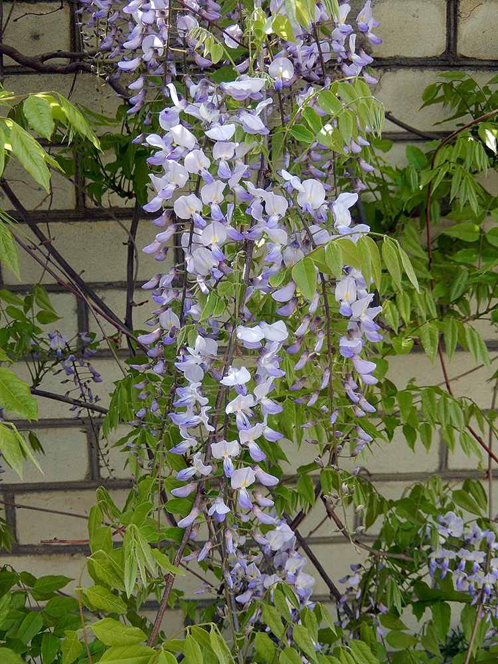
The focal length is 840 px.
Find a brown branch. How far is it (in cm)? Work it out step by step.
Location: (72, 289)
Edge pixels: (10, 232), (145, 351)
Apparent size = sqrt((145 - 10)^2 + (351 - 232)^2) = 180 px
Physical size ≈ 20.4 cm
Depth = focal length * physical size / apparent size = 840 * 20.4 / 180 = 95.2 cm
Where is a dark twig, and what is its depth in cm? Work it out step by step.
Location: (130, 267)
Edge pixels: (130, 350), (137, 200)
Apparent size = sqrt((137 - 130)^2 + (350 - 200)^2) = 150 px
Physical size ≈ 19.1 cm
Depth = focal length * physical size / apparent size = 840 * 19.1 / 150 = 107.0 cm
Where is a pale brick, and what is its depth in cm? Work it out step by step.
Location: (64, 387)
Edge pixels: (8, 414), (121, 378)
Apparent size = sqrt((121 - 8)^2 + (414 - 378)^2) = 119 px
Physical size ≈ 16.6 cm
Depth = focal length * physical size / apparent size = 840 * 16.6 / 119 = 117.2 cm
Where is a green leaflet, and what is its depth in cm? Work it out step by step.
Location: (30, 155)
Edge pixels: (10, 121), (49, 190)
Apparent size = sqrt((49 - 10)^2 + (190 - 121)^2) = 79 px
Physical size ≈ 6.8 cm
Depth = focal length * physical size / apparent size = 840 * 6.8 / 79 = 72.3 cm
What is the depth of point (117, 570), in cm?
72.7
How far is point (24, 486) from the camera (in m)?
1.187
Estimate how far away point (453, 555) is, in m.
0.981
